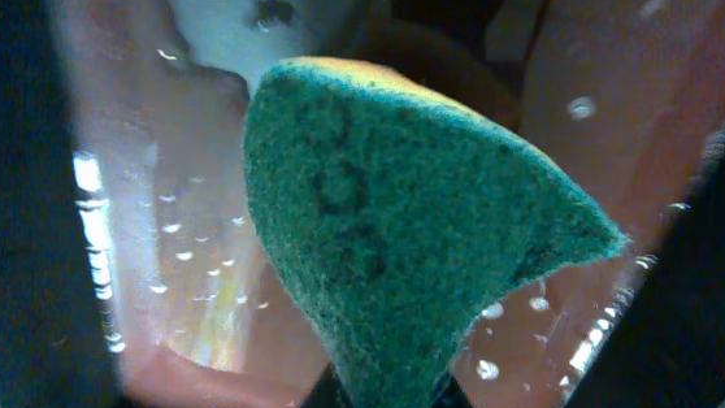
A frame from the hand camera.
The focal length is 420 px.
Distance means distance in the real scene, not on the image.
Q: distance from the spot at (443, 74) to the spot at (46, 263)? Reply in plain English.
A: Looks like 0.127 metres.
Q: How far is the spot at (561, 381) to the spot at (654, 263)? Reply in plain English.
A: ~0.055 metres
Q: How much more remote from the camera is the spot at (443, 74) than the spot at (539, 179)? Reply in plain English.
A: That's about 0.041 metres.
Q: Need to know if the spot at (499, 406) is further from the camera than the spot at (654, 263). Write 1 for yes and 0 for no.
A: 1
